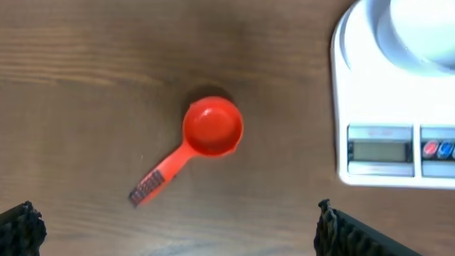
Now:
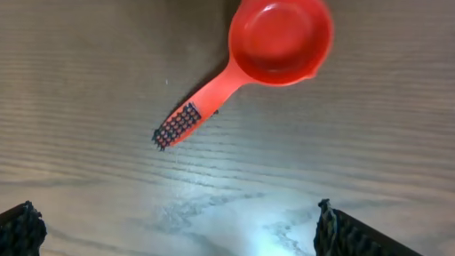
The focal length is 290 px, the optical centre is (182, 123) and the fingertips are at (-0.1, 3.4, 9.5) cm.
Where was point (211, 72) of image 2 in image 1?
[171, 150]
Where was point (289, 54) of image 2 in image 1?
[220, 138]
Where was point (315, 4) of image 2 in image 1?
[232, 109]
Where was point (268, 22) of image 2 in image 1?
[208, 120]
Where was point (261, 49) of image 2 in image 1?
[203, 135]
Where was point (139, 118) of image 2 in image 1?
[120, 183]
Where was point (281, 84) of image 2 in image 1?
[215, 156]
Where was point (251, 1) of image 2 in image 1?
[195, 106]
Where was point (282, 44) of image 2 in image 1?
[215, 133]
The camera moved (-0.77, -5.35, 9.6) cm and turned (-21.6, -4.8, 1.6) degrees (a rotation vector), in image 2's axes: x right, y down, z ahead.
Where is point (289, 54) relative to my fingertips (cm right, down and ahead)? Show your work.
In image 1: (220, 138)
Lens distortion: small
Corrected for the turn = (220, 138) rotated by (21.6, 4.8, -1.6) degrees = (247, 23)
Parallax in x = 247 − 289 = -42 px
Pixels from centre = 247 − 182 = 65 px
Depth = (focal length × move right − pixels from centre × move ahead) ÷ parallax = (290 × (-0.77) − 65 × 9.6) ÷ (-42) = (-223.3 − 624) ÷ (-42) = -847.3 ÷ (-42) = 20.2 cm
Right of the camera = (x − centre x) × depth ÷ focal length = (289 − 182) × 20.2 ÷ 290 = 7.5 cm
Down from the camera = (y − centre y) × depth ÷ focal length = (54 − 123) × 20.2 ÷ 290 = -4.8 cm
Offset = (right, down, depth) − fingertips = (7.5, -4.8, 20.2) − (-0.1, 3.4, 9.5) = (7.6, -8.2, 10.7) cm
Between the fingers? no
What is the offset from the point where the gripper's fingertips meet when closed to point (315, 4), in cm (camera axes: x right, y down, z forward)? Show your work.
In image 1: (232, 109)
Lens distortion: small
Corrected for the turn = (232, 109) rotated by (21.6, 4.8, -1.6) degrees = (262, -12)
Parallax in x = 262 − 315 = -53 px
Pixels from centre = 262 − 182 = 80 px
Depth = (focal length × move right − pixels from centre × move ahead) ÷ parallax = (290 × (-0.77) − 80 × 9.6) ÷ (-53) = (-223.3 − 768) ÷ (-53) = -991.3 ÷ (-53) = 18.7 cm
Right of the camera ≈ 8.7 cm
Down from the camera ≈ -7.8 cm
Offset = (right, down, depth) − fingertips = (8.7, -7.8, 18.7) − (-0.1, 3.4, 9.5) = (8.8, -11.2, 9.2) cm
Between the fingers? no
